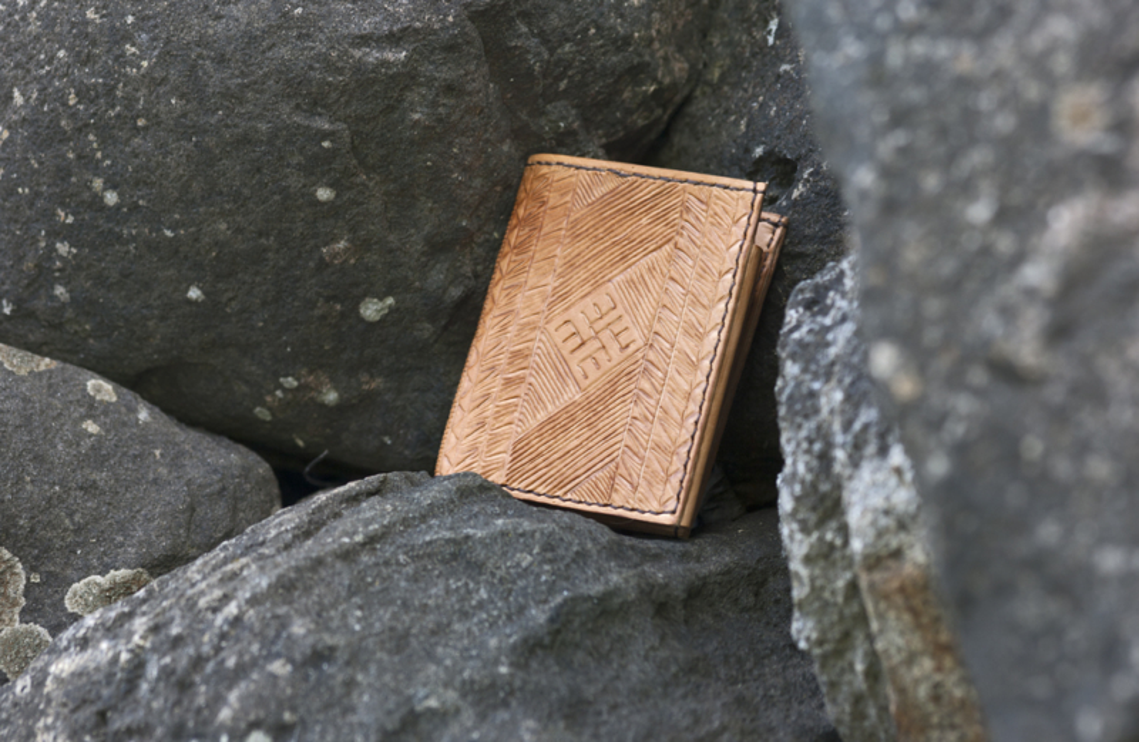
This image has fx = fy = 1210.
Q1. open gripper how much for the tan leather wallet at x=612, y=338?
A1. 76 mm

